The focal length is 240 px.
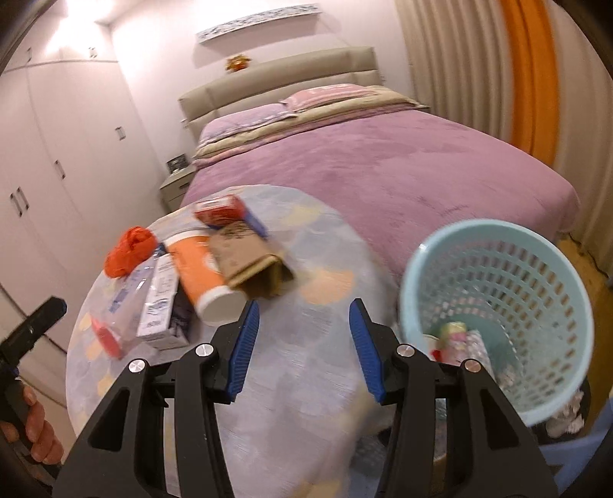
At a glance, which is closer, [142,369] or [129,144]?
[142,369]

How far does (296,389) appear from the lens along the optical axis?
0.171 metres

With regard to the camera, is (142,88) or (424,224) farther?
(142,88)

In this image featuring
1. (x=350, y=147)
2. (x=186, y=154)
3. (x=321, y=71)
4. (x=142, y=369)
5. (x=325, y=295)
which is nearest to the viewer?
(x=142, y=369)

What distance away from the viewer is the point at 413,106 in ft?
4.912

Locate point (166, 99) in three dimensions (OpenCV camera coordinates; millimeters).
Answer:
(-1382, -1480, 1686)

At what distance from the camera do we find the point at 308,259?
27.5 cm

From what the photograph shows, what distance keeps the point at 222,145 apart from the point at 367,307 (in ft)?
5.127

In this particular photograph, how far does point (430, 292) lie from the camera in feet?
0.941

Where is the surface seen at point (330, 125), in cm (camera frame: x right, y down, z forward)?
(16.1, -83.2, 144.2)

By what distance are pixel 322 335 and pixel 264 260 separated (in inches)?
3.37

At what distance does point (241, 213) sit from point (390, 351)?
0.225 meters

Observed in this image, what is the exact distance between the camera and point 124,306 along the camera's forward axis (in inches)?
9.30

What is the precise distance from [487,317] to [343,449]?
0.359 meters

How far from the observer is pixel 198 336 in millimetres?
232

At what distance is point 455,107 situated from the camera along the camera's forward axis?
60.15 inches

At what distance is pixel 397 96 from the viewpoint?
1.471 m

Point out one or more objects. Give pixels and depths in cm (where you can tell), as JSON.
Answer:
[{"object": "red box", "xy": [220, 209], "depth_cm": 24.9}, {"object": "light blue basket", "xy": [536, 276]}, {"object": "brown paper bag", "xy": [249, 261], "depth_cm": 21.5}]
